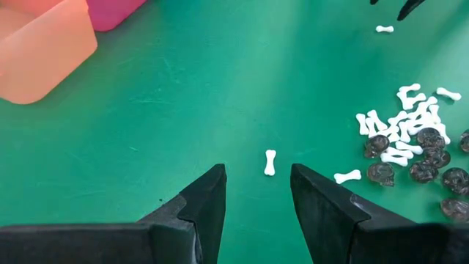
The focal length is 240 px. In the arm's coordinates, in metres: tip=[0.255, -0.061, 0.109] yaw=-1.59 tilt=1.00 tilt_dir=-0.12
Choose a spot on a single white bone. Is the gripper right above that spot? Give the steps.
Single white bone: at (270, 162)
Where the gripper would land: (228, 234)
Offset right in the picture ≈ 0.038 m
Offset up in the picture ≈ 0.065 m
Picture right, in the arm's axes = (cos(yaw), sin(yaw)) = (cos(-1.59), sin(-1.59)) = (-0.019, -1.000)
Picture up, in the arm's axes = (-sin(yaw), cos(yaw)) = (1.000, -0.019)
Move = offset right · picture right + offset up · picture up = 0.038 · (-0.019, -1.000) + 0.065 · (1.000, -0.019) = (0.064, -0.039) m
New position = tip + move = (0.255, -0.061) + (0.064, -0.039) = (0.319, -0.100) m
Distance to move = √(0.064² + (-0.039)²) = 0.075 m
Lined up (within 0.02 m)? 0.075 ≥ 0.02, so no
